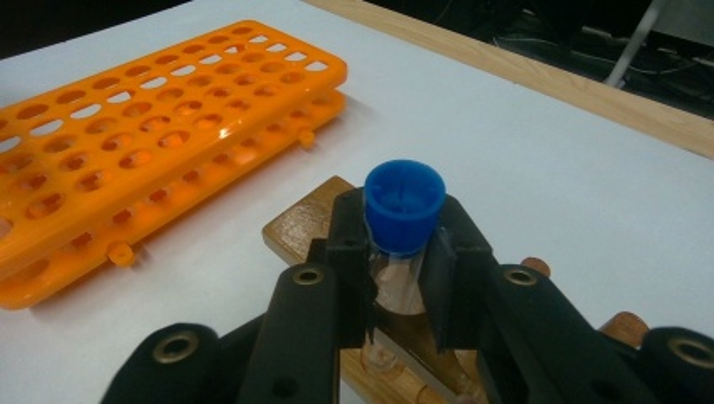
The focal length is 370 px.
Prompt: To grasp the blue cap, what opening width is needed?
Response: 1.5 centimetres

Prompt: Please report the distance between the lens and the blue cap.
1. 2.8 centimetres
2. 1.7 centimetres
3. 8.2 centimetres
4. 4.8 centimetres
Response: 3. 8.2 centimetres

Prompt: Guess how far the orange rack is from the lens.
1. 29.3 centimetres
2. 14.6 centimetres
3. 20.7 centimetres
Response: 3. 20.7 centimetres

